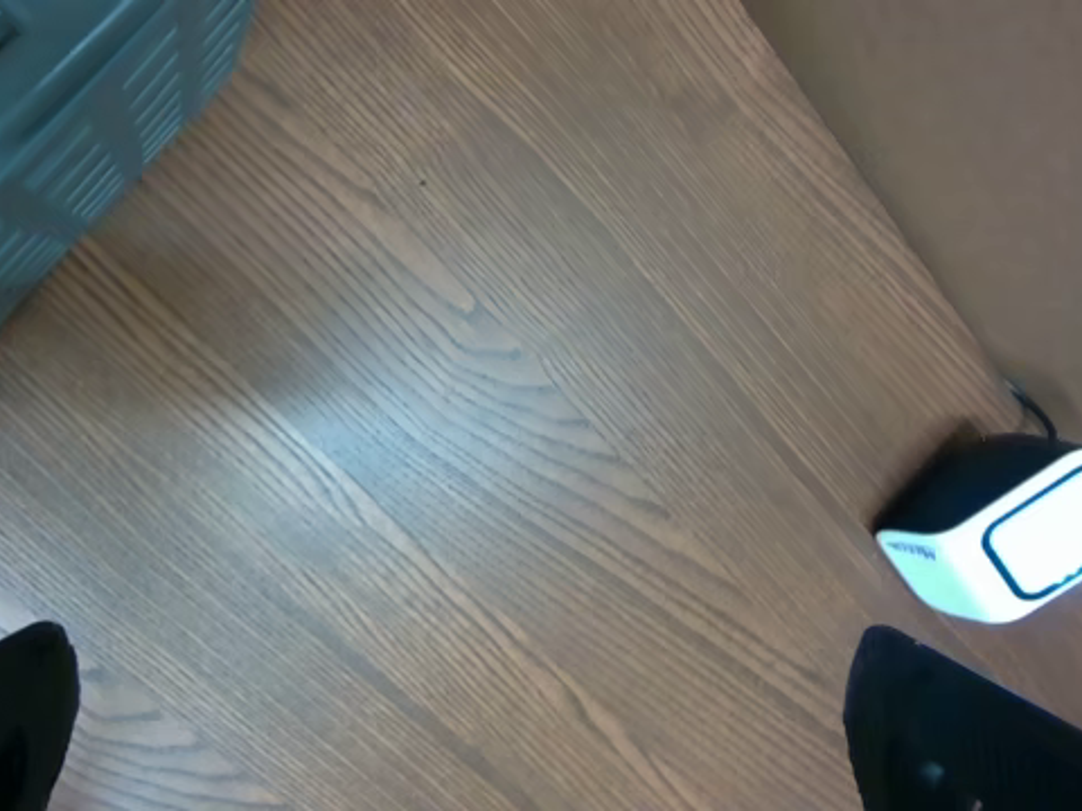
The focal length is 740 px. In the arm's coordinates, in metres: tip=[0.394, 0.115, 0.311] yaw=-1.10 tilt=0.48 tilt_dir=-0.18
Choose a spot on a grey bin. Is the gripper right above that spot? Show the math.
Grey bin: at (71, 64)
Where the gripper would land: (276, 421)
Error right in the image ≈ -0.049 m
Error up in the image ≈ 0.084 m
Image right, in the arm's axes = (cos(yaw), sin(yaw)) = (cos(-1.10), sin(-1.10)) = (0.454, -0.891)
Image up, in the arm's axes = (-sin(yaw), cos(yaw)) = (0.891, 0.454)
Move = error right * image right + error up * image up = -0.049 * (0.454, -0.891) + 0.084 * (0.891, 0.454) = (0.053, 0.082) m
Target = tip + move = (0.394, 0.115) + (0.053, 0.082) = (0.447, 0.197) m
Distance to move = sqrt(0.053^2 + 0.082^2) = 0.098 m
Lined up (within 0.02 m)? 0.098 >= 0.02, so no
